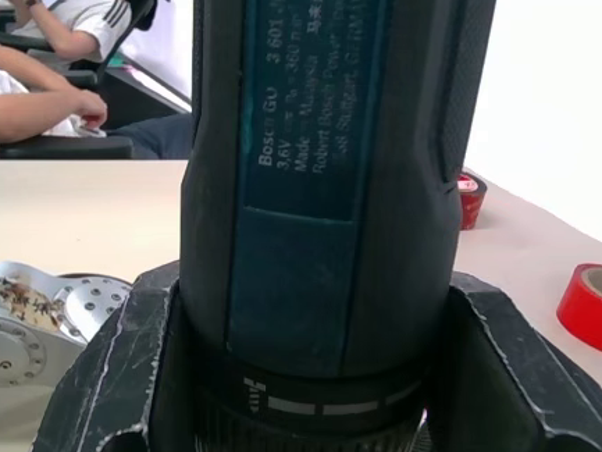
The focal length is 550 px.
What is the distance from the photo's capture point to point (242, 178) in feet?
0.20

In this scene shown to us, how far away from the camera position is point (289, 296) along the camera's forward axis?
0.07 meters

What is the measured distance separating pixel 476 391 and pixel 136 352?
0.04 metres

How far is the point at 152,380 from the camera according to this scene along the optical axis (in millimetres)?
60

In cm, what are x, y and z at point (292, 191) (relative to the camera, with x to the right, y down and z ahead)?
(-0.1, -0.4, 6.2)

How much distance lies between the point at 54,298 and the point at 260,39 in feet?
0.89

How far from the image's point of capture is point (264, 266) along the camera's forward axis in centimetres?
6.5

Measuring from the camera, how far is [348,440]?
0.244 feet

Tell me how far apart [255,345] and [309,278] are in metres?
0.01

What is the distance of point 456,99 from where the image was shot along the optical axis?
0.203ft

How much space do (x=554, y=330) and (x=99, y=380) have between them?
54.1 centimetres

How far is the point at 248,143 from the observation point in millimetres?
61

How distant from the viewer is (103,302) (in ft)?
0.96

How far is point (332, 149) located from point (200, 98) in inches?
0.67

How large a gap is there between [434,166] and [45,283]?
0.920 feet

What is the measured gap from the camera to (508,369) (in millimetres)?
64

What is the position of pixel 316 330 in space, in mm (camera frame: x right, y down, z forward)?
(2, 13, 67)

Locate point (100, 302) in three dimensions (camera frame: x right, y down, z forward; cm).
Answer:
(-10.9, 4.2, 29.3)
